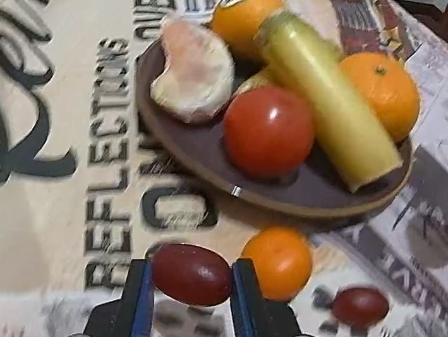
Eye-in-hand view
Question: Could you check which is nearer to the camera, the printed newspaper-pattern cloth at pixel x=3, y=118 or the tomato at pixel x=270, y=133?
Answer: The tomato.

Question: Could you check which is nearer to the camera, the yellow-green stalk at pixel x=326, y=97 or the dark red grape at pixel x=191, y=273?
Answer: The dark red grape.

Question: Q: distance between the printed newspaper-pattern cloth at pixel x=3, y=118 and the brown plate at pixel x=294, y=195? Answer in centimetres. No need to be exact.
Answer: 18 cm.

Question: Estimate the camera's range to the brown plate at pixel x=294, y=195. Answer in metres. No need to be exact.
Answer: 0.20 m.

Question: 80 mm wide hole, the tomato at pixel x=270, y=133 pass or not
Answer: Yep.

